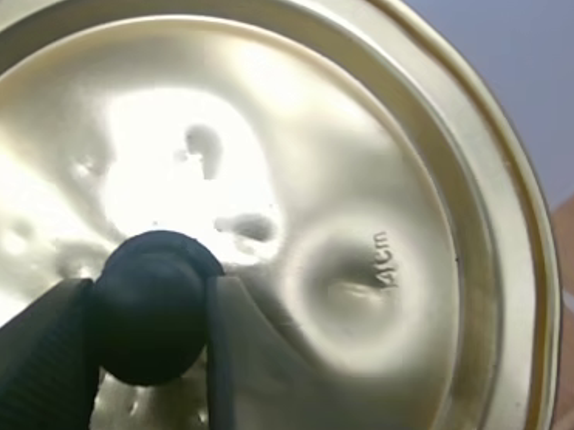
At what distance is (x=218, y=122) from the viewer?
0.142m

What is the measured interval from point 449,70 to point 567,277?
47.8cm

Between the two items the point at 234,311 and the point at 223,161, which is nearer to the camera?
the point at 234,311

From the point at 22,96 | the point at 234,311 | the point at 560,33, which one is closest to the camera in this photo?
the point at 234,311

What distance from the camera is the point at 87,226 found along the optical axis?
139mm

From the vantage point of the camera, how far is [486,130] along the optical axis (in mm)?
141

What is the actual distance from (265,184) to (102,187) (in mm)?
39

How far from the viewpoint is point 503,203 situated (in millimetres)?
142

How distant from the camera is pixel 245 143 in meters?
0.143

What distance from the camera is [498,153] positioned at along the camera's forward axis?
141 millimetres

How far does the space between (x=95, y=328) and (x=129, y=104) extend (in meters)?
0.053

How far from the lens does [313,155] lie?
14.5 cm

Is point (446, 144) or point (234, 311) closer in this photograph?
point (234, 311)

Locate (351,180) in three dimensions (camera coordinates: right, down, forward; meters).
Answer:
(0.015, -0.009, 0.146)

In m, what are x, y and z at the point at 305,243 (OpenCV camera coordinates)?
(0.004, 0.006, 0.145)

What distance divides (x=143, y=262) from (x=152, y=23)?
59mm

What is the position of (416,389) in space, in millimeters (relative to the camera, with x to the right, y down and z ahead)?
(29, 39, 147)

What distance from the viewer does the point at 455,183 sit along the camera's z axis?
14.5 cm

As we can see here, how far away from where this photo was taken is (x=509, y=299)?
0.142 m

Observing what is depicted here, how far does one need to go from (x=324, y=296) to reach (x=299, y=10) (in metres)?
0.067

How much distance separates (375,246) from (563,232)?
1.649 ft

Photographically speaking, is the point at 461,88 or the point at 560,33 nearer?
the point at 461,88

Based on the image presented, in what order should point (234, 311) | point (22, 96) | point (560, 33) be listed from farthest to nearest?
point (560, 33) > point (22, 96) > point (234, 311)
